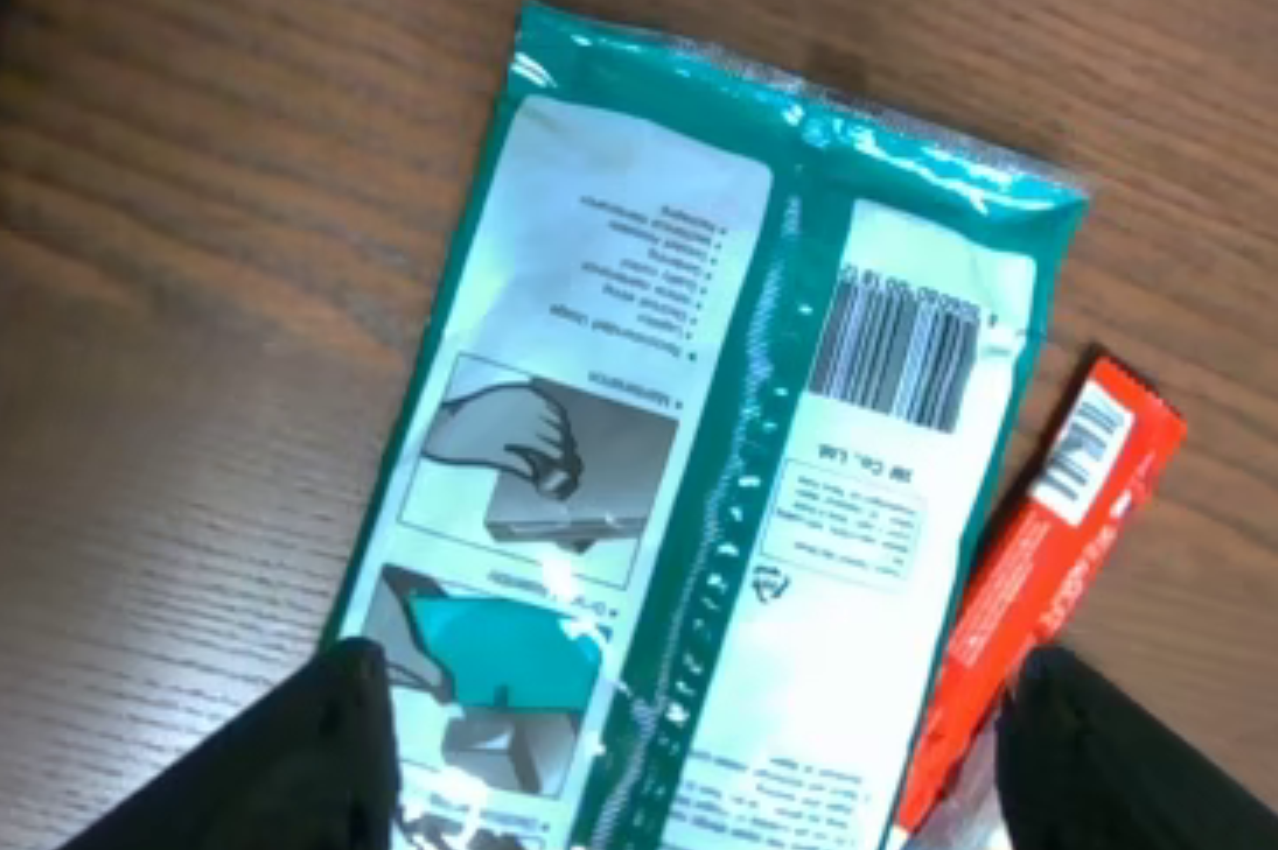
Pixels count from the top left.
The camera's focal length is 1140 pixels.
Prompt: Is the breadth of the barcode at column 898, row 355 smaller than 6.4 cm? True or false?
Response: True.

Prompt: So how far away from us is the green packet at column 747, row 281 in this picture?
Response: ~25.6 cm.

